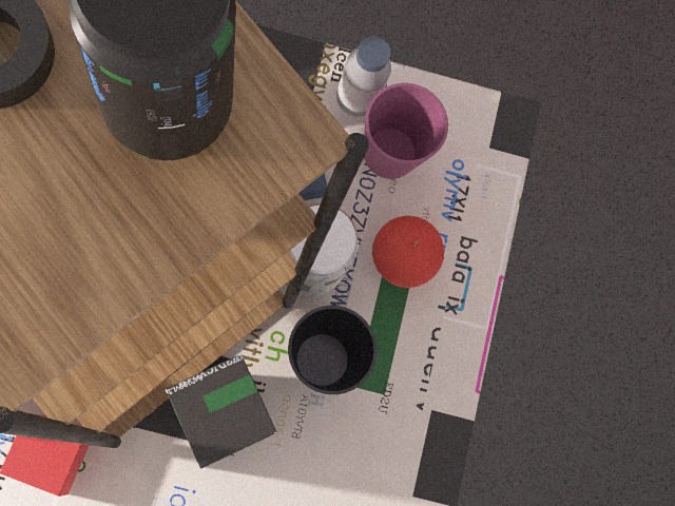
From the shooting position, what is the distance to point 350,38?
5.879 ft

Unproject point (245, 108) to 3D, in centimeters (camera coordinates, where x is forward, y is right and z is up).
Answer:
(49.7, -4.5, 7.1)

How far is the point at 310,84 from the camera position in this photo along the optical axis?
104.7 centimetres

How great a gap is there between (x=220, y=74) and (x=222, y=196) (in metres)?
0.088

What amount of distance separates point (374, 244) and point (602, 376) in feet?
2.872

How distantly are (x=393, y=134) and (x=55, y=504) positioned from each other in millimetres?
485

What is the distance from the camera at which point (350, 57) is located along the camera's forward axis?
3.156 feet

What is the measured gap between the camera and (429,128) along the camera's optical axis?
39.07 inches

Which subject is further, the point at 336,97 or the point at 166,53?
the point at 336,97

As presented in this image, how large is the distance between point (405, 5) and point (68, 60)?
1.392m

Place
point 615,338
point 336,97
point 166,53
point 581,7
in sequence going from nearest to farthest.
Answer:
point 166,53 < point 336,97 < point 615,338 < point 581,7

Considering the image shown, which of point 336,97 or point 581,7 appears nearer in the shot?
point 336,97

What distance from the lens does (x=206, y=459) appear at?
2.558 feet

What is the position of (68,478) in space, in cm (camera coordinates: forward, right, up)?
(89.6, -23.7, -19.8)

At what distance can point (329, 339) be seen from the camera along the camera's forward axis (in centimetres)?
99.2

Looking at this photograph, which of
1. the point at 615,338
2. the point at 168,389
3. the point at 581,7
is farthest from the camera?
the point at 581,7

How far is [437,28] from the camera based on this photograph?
1814mm

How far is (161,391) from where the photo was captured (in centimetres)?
96.0

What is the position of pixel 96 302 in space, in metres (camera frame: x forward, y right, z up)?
(0.470, -0.111, -0.023)

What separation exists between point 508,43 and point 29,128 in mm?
1450

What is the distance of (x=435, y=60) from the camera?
180.2 cm

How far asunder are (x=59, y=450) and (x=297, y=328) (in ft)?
0.768
